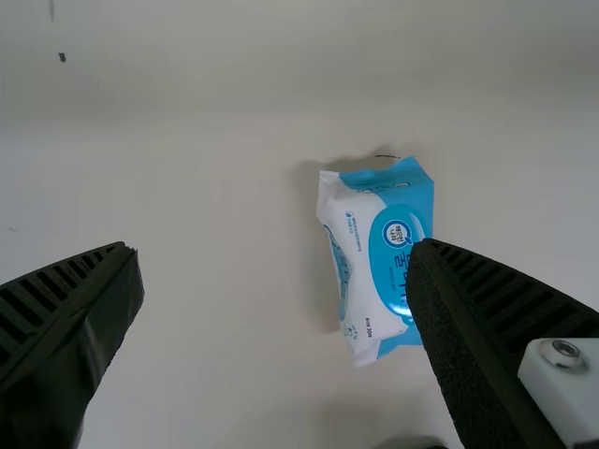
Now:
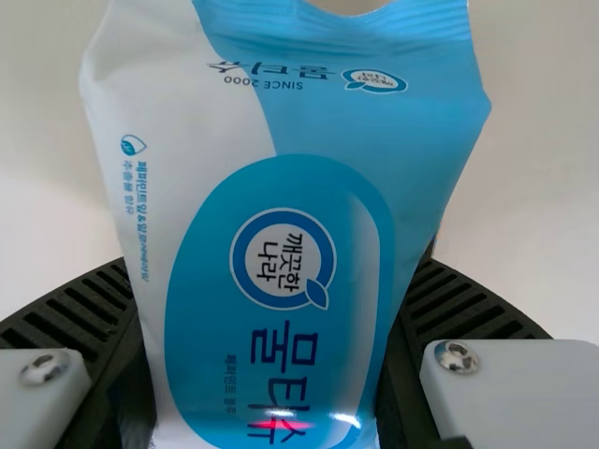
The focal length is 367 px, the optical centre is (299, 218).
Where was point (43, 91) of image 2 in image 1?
[226, 216]
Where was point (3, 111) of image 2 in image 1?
[206, 231]
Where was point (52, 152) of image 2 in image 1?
[232, 245]
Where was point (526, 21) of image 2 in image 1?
[418, 148]
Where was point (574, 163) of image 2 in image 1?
[454, 195]
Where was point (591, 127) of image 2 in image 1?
[455, 180]
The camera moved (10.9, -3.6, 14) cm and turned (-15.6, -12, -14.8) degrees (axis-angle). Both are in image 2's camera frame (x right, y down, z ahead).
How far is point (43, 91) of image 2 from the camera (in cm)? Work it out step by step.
Same point in image 1: (226, 216)
Lens distortion: small
Without the rotation = (226, 216) rotated by (15.6, 12, 14.8) degrees = (318, 106)
Parallax in x = 318 - 43 = 275 px
Pixels from centre = 318 - 299 = 19 px
Depth = (focal length * move right - pixels from centre * move ahead) / parallax = (367 * 10.9 - 19 * 14) / 275 = (4000.3 - 266) / 275 = 3734.3 / 275 = 13.6 cm
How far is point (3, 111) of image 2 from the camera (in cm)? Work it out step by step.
Same point in image 1: (206, 231)
Lens distortion: small
Without the rotation = (206, 231) rotated by (15.6, 12, 14.8) degrees = (295, 117)
Parallax in x = 295 - 3 = 292 px
Pixels from centre = 295 - 299 = -4 px
Depth = (focal length * move right - pixels from centre * move ahead) / parallax = (367 * 10.9 - (-4) * 14) / 292 = (4000.3 - (-56)) / 292 = 4056.3 / 292 = 13.9 cm
